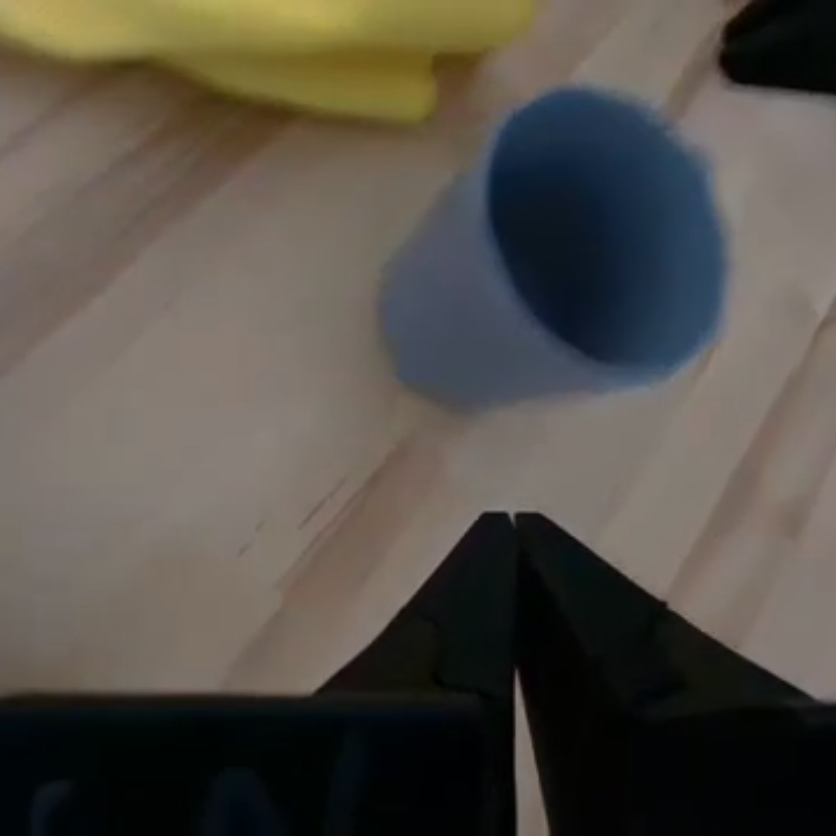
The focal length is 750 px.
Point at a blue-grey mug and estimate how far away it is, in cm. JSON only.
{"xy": [551, 298], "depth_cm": 29.8}
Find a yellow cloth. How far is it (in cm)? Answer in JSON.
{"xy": [330, 56], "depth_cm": 26.3}
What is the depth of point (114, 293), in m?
0.25
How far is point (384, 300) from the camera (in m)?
0.28
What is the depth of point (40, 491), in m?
0.23
